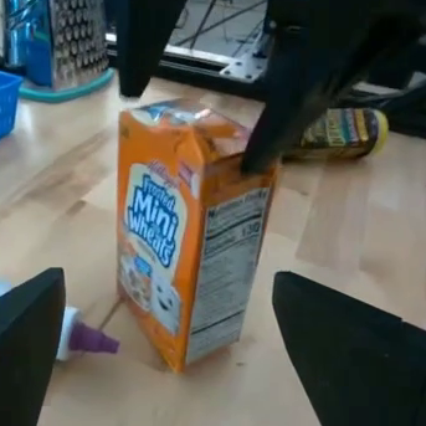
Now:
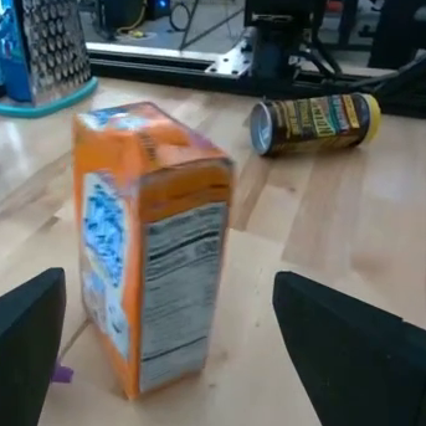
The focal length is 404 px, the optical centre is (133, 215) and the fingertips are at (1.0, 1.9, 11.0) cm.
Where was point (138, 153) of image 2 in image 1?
[197, 144]
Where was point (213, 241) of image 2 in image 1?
[256, 223]
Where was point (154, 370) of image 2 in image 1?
[199, 342]
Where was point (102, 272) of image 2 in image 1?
[148, 255]
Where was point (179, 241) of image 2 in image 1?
[230, 223]
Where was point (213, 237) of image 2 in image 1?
[256, 219]
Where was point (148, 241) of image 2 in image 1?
[206, 223]
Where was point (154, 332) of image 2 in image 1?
[202, 306]
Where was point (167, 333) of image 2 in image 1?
[212, 307]
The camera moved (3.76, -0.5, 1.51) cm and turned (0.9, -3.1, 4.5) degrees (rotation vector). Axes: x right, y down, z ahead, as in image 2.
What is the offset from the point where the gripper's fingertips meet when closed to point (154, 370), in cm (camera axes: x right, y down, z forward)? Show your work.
Same point in image 1: (199, 342)
Lens distortion: small
With the camera's turn undone = (199, 342) rotated by (-0.9, 3.1, -4.5) degrees = (232, 344)
Shift in x = 232 - 154 = 78 px
Pixels from centre = 232 - 133 = 99 px
Depth = (focal length · move right - pixels from centre · move ahead) / shift = (404 · 3.76 - 99 · 1.51) / 78 = (1519.04 - 149.49) / 78 = 1369.55 / 78 = 17.6 cm
Right of the camera = (x - centre x) · depth / focal length = (154 - 133) · 17.6 / 404 = 0.9 cm
Down from the camera = (y - centre y) · depth / focal length = (370 - 215) · 17.6 / 404 = 6.8 cm
Offset = (right, down, depth) - fingertips = (0.9, 6.8, 17.6) - (1.0, 1.9, 11.0) = (-0.1, 4.9, 6.6) cm
If I closed now, would that point be between the fingertips? no
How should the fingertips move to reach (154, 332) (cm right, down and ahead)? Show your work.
Same point in image 1: (202, 306)
Lens distortion: small
With the camera's turn undone = (202, 306) rotated by (-0.9, 3.1, -4.5) degrees = (232, 307)
Shift in x = 232 - 154 = 78 px
Pixels from centre = 232 - 133 = 99 px
Depth = (focal length · move right - pixels from centre · move ahead) / shift = (404 · 3.76 - 99 · 1.51) / 78 = (1519.04 - 149.49) / 78 = 1369.55 / 78 = 17.6 cm
Right of the camera = (x - centre x) · depth / focal length = (154 - 133) · 17.6 / 404 = 0.9 cm
Down from the camera = (y - centre y) · depth / focal length = (332 - 215) · 17.6 / 404 = 5.1 cm
Offset = (right, down, depth) - fingertips = (0.9, 5.1, 17.6) - (1.0, 1.9, 11.0) = (-0.1, 3.2, 6.6) cm
If I closed now, would that point be between the fingertips? no
